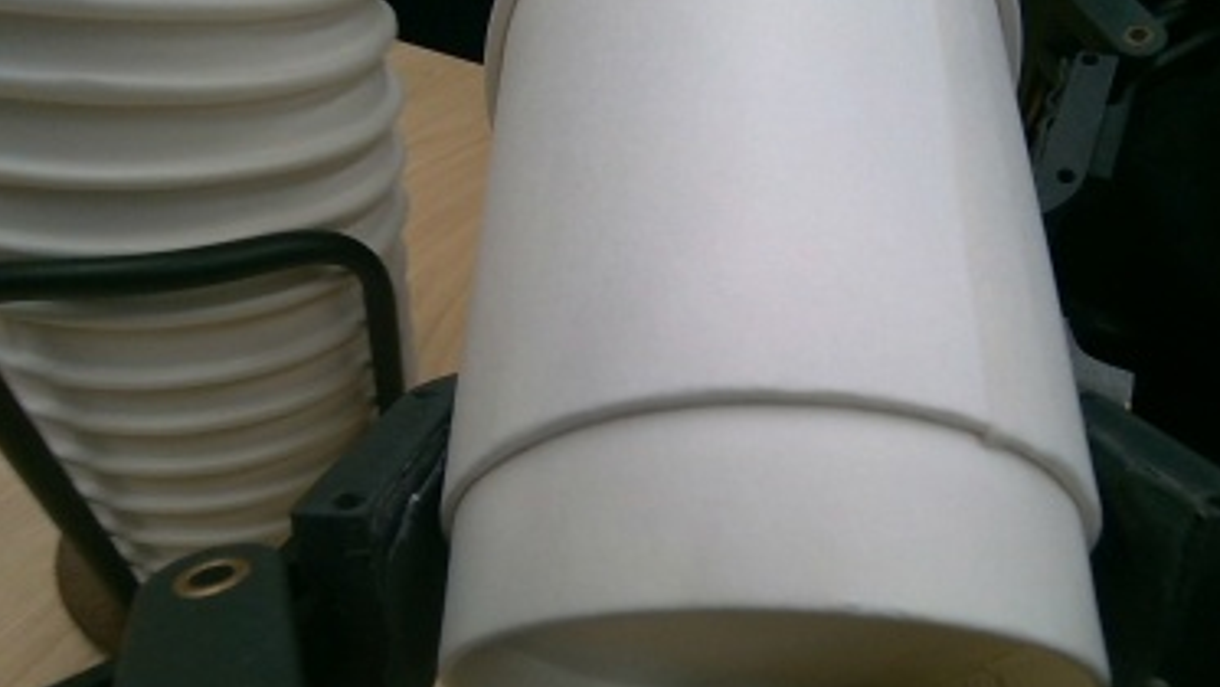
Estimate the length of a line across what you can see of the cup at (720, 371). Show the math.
Real span ≈ 6.0 cm
Edge pixels: (462, 371), (1071, 371)
Apparent span = 1071 − 462 = 609 px
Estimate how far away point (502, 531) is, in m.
0.062
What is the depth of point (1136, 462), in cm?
7.3
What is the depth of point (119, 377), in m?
0.128
